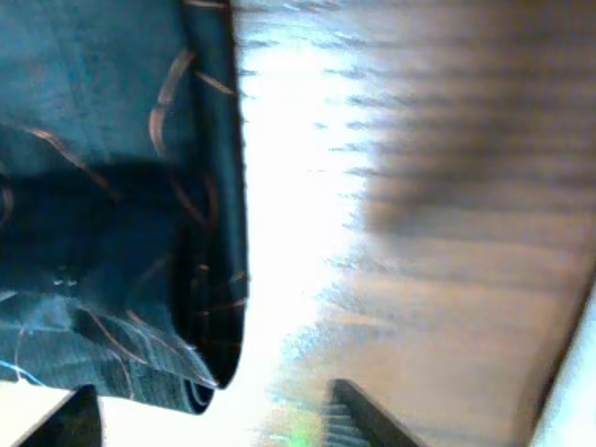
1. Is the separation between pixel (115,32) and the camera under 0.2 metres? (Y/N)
Y
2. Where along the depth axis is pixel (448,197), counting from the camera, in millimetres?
100 millimetres
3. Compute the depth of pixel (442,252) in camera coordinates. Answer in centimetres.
11.0 centimetres
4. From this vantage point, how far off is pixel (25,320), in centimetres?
10.4 centimetres
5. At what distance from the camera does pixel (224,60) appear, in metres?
0.081 metres
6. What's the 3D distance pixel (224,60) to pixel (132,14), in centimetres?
1.6 centimetres
